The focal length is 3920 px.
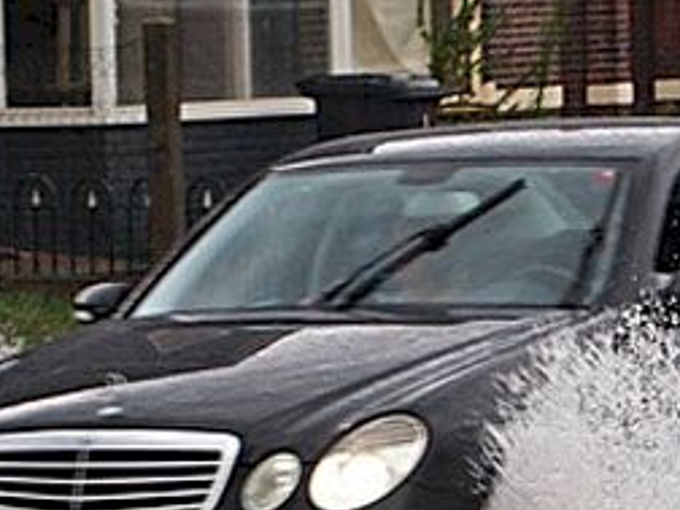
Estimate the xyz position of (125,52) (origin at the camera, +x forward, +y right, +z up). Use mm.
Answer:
(24562, -1334, 1260)

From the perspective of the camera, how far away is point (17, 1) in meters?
24.4

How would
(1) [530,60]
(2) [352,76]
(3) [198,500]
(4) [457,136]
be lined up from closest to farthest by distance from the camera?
1. (3) [198,500]
2. (4) [457,136]
3. (2) [352,76]
4. (1) [530,60]

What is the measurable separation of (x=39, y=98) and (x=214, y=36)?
136 centimetres

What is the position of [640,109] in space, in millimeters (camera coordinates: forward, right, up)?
(30077, 2310, 1121)

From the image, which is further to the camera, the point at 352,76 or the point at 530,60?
the point at 530,60

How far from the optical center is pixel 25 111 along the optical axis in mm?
24409

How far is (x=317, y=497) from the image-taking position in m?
10.1

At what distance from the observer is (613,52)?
97.5 ft

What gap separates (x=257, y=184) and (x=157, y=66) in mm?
8675

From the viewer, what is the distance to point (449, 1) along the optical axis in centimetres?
2770

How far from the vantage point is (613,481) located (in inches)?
406

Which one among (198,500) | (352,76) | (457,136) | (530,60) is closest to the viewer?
(198,500)

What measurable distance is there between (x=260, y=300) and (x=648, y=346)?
128cm

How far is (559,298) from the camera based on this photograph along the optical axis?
1130cm

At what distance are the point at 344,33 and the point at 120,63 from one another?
2023mm

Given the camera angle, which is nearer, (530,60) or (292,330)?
(292,330)

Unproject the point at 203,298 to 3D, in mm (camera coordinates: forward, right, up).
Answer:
(11801, -409, -130)

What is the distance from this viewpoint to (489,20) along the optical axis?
2665 centimetres

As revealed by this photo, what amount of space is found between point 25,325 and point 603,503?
30.7 ft

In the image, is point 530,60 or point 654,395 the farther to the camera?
point 530,60

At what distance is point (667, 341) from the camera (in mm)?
11067

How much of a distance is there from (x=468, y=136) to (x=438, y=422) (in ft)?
7.85
